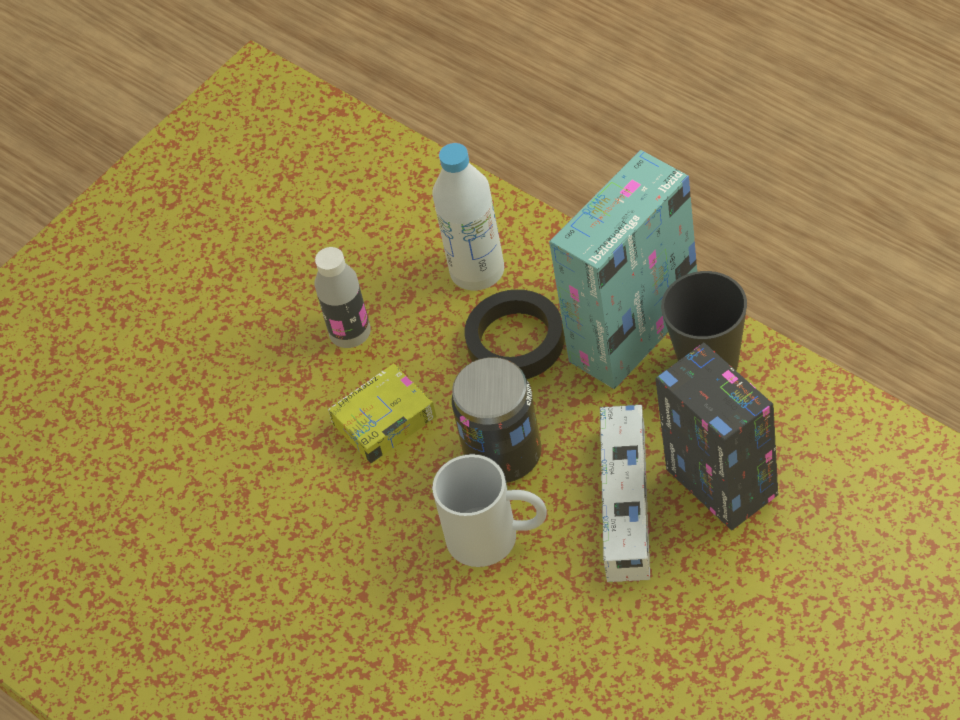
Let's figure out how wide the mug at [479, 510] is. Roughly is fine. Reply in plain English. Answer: The real width of the mug at [479, 510] is roughly 0.1 m.
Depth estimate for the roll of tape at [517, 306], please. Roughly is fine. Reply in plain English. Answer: In camera coordinates, the roll of tape at [517, 306] has a depth of 2.7 m.
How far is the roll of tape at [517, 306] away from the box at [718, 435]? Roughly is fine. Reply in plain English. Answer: Going straight from the roll of tape at [517, 306] to the box at [718, 435] covers 0.4 m.
